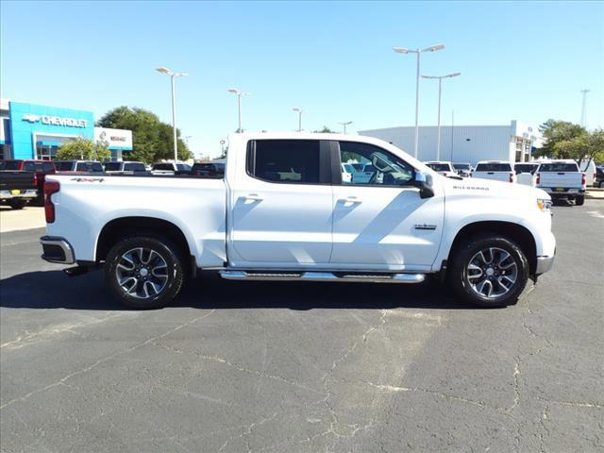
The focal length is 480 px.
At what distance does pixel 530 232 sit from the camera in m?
5.33

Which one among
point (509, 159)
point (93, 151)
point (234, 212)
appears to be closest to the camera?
point (234, 212)

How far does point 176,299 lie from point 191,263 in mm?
619

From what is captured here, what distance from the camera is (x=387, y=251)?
5.30 meters

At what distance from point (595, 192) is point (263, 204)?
3132 cm

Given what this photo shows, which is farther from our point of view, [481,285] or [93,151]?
[93,151]

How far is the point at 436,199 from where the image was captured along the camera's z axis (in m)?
5.27

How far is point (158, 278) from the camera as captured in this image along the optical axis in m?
5.48

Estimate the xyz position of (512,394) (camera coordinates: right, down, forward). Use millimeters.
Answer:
(1533, 1224, 3479)

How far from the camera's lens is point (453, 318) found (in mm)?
5094

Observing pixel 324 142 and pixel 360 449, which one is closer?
pixel 360 449

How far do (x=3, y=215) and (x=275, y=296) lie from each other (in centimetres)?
1356

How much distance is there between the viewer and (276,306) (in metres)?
5.52

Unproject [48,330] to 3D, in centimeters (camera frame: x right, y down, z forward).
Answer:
(-259, 106, 488)

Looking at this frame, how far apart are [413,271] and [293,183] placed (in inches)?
66.0

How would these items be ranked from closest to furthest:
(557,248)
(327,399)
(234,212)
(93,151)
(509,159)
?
(327,399)
(234,212)
(557,248)
(93,151)
(509,159)

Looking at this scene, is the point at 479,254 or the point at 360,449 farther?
the point at 479,254

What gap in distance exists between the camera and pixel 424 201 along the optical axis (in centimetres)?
527

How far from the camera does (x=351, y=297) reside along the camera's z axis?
5859mm

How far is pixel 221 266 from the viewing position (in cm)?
543

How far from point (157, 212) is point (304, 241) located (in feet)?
5.43

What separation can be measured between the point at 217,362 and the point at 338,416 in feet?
4.21

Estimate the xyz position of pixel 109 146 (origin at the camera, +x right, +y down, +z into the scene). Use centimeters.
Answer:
(-2153, -894, 5366)
